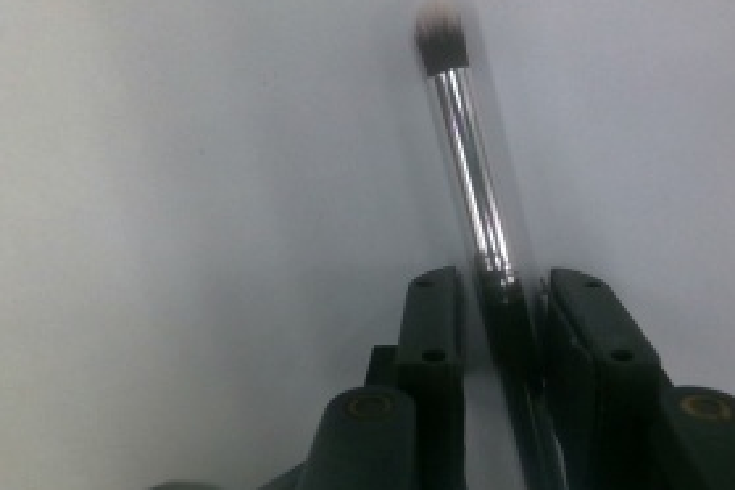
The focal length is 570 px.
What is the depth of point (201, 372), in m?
0.114
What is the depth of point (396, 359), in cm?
7.1
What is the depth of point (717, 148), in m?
0.102
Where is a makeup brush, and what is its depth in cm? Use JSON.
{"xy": [438, 38], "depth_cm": 9.6}
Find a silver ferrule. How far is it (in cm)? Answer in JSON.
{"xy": [451, 82], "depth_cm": 10.0}
